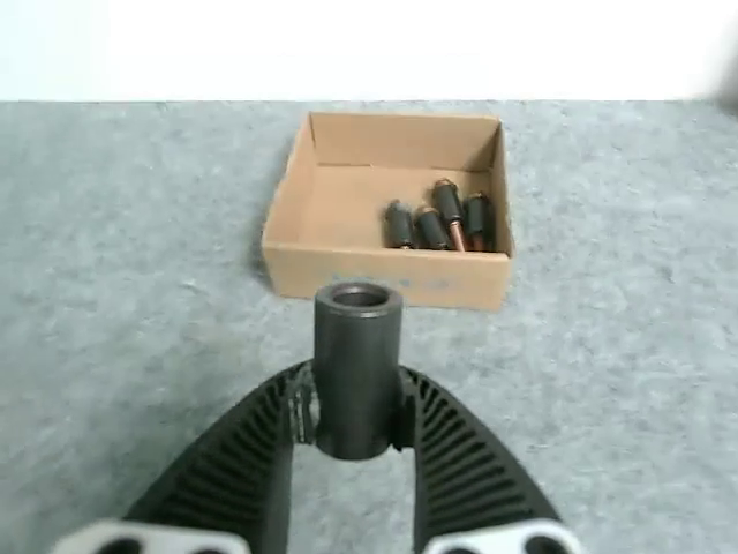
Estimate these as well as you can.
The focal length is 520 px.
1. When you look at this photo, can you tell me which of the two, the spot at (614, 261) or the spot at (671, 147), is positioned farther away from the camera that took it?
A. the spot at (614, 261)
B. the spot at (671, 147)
B
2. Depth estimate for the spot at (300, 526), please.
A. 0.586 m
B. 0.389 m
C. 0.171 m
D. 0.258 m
D
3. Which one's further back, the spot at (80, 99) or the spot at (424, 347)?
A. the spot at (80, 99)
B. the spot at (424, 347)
A
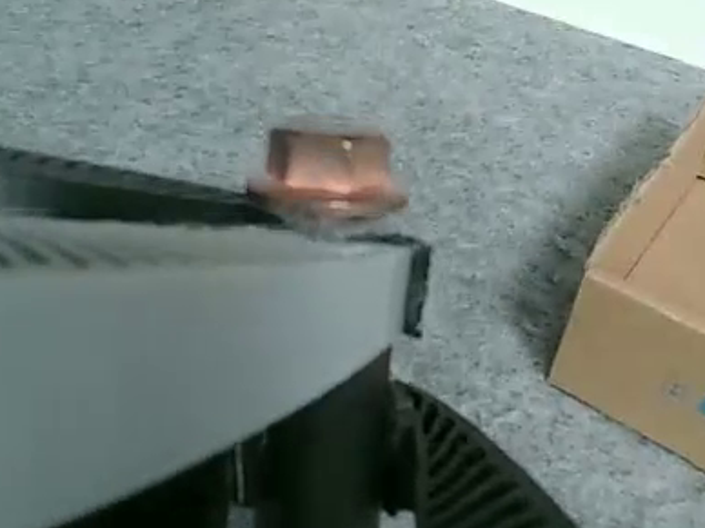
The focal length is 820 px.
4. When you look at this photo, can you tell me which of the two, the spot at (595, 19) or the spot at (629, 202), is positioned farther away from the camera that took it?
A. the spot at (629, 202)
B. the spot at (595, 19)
B
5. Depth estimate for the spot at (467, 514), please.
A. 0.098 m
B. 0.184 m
A
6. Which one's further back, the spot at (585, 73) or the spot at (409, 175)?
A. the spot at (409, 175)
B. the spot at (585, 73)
B
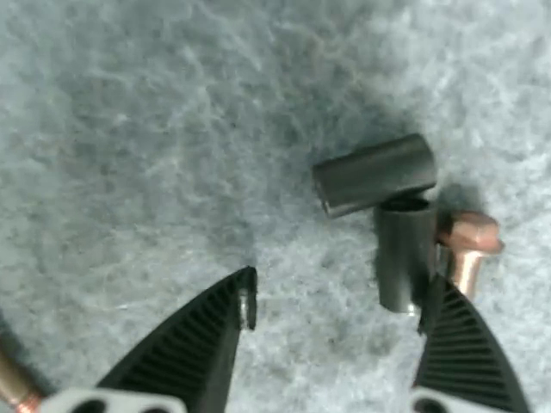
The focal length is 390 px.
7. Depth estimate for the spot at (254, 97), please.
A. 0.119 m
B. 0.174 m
A
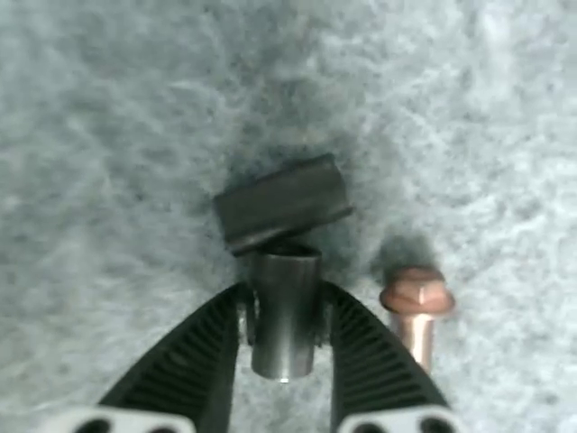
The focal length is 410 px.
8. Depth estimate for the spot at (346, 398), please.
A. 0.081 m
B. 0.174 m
A
